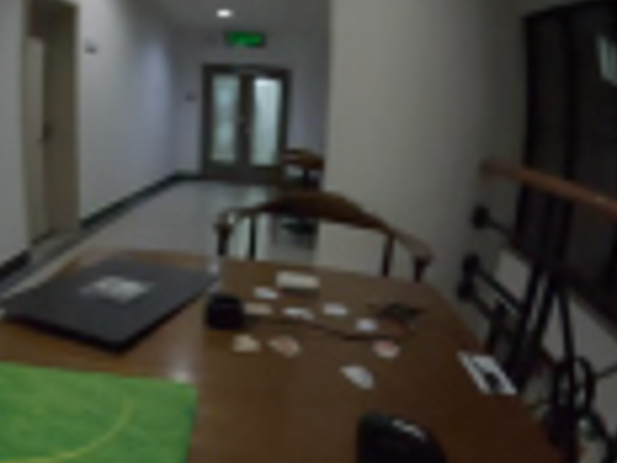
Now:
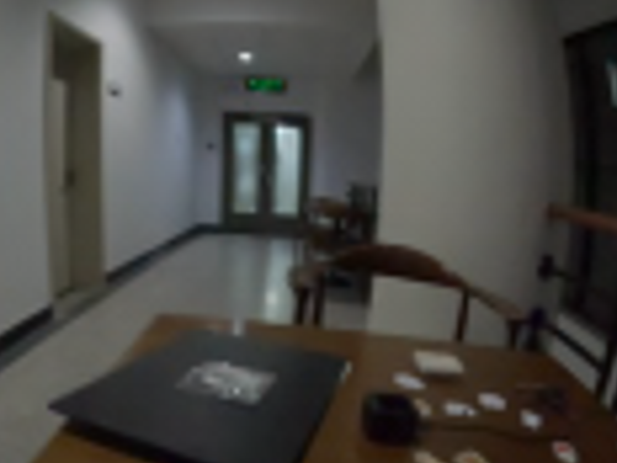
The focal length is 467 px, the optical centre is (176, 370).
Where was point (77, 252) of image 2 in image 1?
[54, 200]
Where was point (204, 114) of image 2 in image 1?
[184, 67]
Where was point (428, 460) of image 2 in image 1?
[245, 340]
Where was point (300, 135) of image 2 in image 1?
[279, 88]
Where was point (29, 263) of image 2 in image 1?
[6, 211]
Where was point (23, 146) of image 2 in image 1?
[1, 104]
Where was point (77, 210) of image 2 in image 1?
[54, 160]
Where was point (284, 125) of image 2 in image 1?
[263, 77]
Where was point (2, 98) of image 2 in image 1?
out of view
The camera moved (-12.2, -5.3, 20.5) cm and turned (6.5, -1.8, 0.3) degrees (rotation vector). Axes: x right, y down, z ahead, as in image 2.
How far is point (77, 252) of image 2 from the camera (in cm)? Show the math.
Same point in image 1: (54, 200)
Lens distortion: too large to triangulate
Estimated depth ≈ 359.3 cm
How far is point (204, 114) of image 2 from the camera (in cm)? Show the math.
Same point in image 1: (184, 67)
Lens distortion: too large to triangulate
Estimated depth ≈ 608.1 cm
